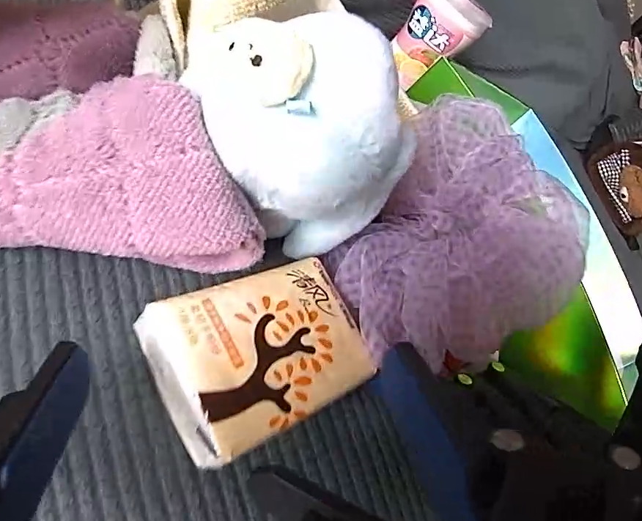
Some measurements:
> Pixel (179, 374) is how far from the camera? Measure in metres. Tell me briefly.
Roughly 0.13 m.
> the depth at pixel (554, 101)? Measure in metres. Tell me briefly.
Depth: 0.78 m.
> Which is nearer in depth, pixel (522, 464) or pixel (240, 418)? Answer in a sentence.
The nearer one is pixel (522, 464).
> what is distance of pixel (405, 154) to the camera
Measure in metres. Answer in a sentence.
The depth is 0.15 m.
> 0.074 m — is pixel (142, 149) closer than that to the camera?
no
> Judge whether pixel (249, 221) lies more than 0.08 m away from the camera.
yes
